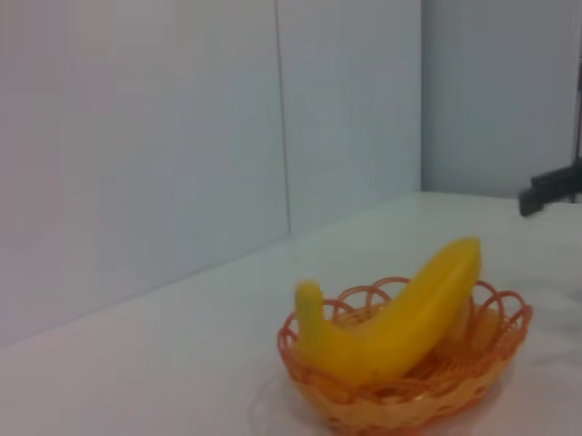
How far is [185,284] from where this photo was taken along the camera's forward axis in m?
0.562

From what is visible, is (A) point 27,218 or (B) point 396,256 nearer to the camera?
(A) point 27,218

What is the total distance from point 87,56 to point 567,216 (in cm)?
62.1

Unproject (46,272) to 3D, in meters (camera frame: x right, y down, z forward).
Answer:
(-0.197, 0.043, 0.463)

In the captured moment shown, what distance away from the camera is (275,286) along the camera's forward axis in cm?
54.4

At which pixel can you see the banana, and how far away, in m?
(400,318), 0.336 m

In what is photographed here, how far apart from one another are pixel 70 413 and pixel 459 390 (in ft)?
0.768

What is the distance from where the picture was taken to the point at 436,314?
344mm

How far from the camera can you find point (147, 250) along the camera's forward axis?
0.538 meters

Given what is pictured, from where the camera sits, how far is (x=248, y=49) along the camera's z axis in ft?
1.970

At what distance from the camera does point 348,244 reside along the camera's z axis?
668mm

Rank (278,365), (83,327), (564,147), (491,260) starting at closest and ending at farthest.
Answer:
(278,365) → (83,327) → (491,260) → (564,147)

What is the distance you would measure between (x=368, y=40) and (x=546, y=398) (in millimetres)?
572

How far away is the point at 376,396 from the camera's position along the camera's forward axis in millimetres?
297

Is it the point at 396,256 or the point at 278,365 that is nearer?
the point at 278,365

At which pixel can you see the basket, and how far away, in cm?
(409, 391), 28.4 cm

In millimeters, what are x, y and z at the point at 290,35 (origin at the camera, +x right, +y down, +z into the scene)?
(7, -216, 650)

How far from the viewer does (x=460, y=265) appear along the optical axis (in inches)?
14.55

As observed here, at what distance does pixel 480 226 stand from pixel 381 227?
0.125 m
